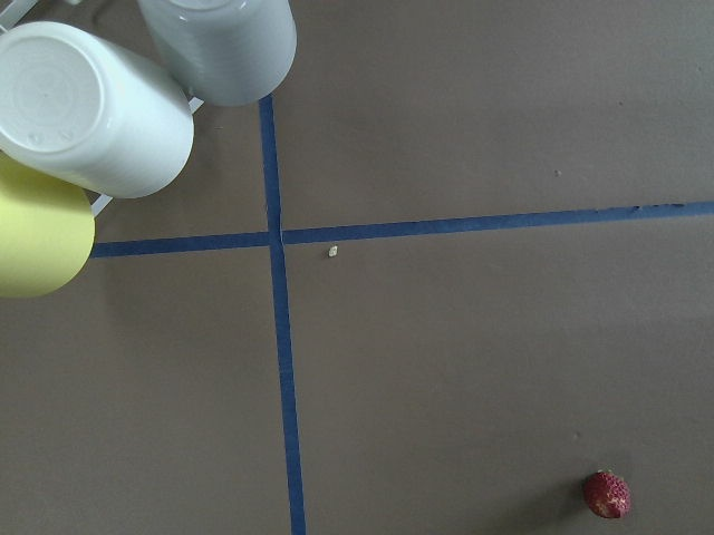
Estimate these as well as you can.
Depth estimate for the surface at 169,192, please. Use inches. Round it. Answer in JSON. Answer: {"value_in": 14}
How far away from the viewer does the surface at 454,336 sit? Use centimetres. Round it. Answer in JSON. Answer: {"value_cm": 37}
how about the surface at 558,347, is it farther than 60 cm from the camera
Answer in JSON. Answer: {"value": false}
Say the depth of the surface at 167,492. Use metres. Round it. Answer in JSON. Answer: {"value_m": 0.35}
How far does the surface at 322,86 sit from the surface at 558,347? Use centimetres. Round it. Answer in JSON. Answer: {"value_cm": 25}
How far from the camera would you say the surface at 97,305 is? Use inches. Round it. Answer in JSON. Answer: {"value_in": 14}
